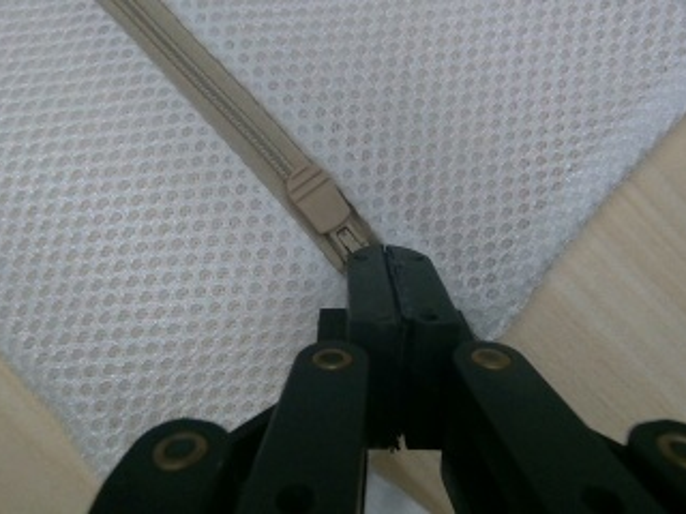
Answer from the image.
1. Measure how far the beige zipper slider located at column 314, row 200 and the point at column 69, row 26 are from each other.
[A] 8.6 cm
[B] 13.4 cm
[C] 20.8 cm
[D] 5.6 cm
A
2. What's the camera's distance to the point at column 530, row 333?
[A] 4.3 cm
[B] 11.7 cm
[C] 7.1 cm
B
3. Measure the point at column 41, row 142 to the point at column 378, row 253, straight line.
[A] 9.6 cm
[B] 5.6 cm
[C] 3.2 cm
A
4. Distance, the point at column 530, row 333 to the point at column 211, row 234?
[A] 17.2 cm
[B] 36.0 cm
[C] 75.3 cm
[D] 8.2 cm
D
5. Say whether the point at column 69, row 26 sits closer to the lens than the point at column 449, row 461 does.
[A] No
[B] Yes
A
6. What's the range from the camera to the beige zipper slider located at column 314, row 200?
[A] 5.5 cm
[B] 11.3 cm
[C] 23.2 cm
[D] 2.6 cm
B
